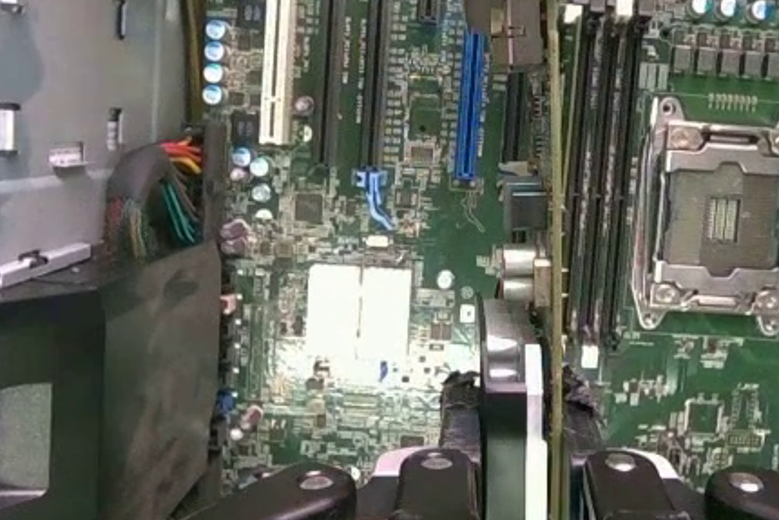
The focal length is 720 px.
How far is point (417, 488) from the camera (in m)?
0.097
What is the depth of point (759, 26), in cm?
31.1
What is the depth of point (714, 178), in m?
0.314
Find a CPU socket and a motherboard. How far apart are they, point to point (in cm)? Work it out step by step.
CPU socket: pixel (721, 205), depth ≈ 31.6 cm
Motherboard: pixel (754, 17), depth ≈ 30.6 cm
Gap in the image plane ≈ 8.2 cm
Depth gap = 31.6 - 30.6 = 1.0 cm
Distance = √(gap in the image plane² + depth gap²) = √(8.2² + 1.0²) = 8.3 cm
